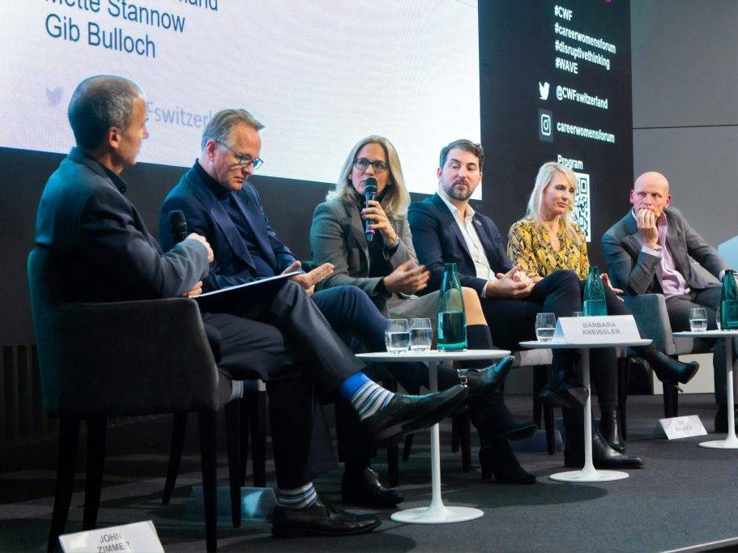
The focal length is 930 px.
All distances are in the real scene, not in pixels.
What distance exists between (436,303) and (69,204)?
4.68 ft

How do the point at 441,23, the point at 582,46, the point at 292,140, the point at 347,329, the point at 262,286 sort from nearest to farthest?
the point at 262,286 → the point at 347,329 → the point at 292,140 → the point at 441,23 → the point at 582,46

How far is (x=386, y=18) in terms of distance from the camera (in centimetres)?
466

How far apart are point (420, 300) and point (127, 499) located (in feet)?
3.78

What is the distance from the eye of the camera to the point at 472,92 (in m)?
5.41

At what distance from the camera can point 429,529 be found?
2363 millimetres

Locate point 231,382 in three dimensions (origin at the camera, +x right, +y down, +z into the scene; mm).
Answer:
(-343, 264, 2329)

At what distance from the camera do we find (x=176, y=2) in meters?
3.65

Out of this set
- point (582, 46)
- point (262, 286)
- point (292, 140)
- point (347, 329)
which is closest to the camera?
point (262, 286)

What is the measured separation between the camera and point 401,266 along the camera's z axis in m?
2.94

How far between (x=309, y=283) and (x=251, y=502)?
64 cm

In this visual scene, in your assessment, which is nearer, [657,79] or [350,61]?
[350,61]

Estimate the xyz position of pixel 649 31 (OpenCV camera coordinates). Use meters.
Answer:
(2.29, -2.01, 7.61)

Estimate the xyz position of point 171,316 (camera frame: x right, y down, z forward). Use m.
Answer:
(-0.44, 0.09, 2.08)

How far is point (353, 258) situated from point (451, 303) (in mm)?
780

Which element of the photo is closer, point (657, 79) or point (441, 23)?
point (441, 23)

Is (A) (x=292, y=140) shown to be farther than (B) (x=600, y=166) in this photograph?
No

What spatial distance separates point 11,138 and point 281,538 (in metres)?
1.68

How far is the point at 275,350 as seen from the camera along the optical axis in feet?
7.44

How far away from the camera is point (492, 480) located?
3120 millimetres

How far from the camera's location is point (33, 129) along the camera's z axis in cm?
317

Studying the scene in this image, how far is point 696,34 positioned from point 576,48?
1.60m

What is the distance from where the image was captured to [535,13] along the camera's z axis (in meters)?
6.16
